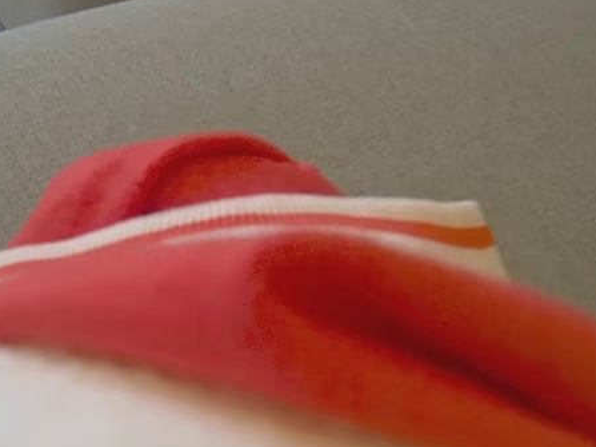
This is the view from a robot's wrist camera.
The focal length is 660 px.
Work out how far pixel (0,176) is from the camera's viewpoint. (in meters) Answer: 0.260 m.
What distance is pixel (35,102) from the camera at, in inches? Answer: 11.2 in.
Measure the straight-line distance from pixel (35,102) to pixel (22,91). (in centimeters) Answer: 0.8 cm.
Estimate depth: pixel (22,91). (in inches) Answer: 11.2 in.
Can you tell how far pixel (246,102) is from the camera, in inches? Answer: 11.8 in.
